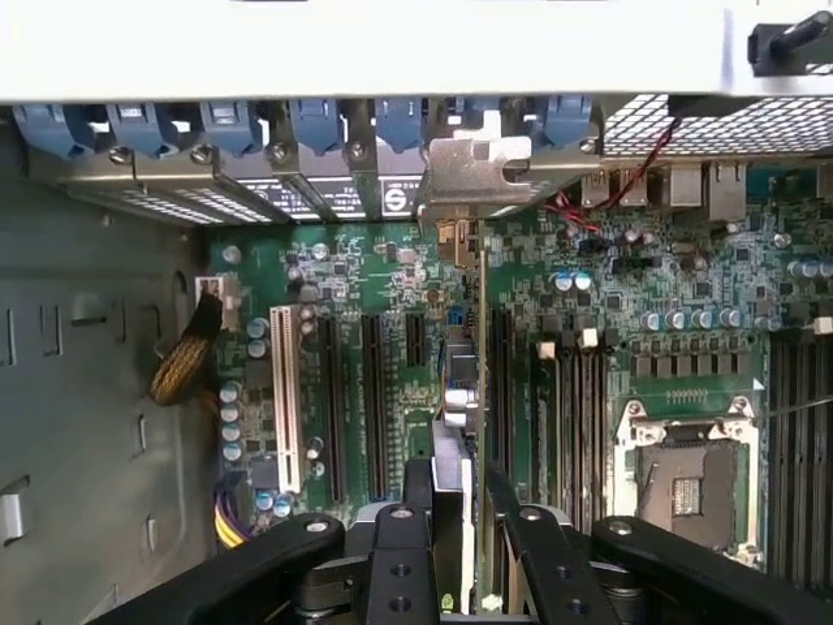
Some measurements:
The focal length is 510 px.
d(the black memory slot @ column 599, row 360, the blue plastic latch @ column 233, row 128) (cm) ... 19.4
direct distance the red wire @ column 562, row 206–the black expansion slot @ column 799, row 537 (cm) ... 21.2
